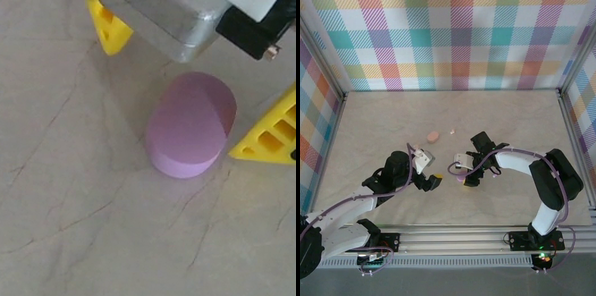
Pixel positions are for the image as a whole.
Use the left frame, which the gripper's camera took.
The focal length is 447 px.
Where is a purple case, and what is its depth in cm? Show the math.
Location: (187, 127)
Edge pixels: (166, 173), (214, 77)
Size in pixels = sqrt((214 - 166)^2 + (173 - 77)^2) = 107 px
Physical size: about 5.9 cm
Distance from the camera = focal length * physical size / size in pixels = 447 * 5.9 / 107 = 24.6 cm
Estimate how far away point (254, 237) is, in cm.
22.5
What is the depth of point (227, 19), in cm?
12.6
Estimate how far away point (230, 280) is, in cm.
21.3
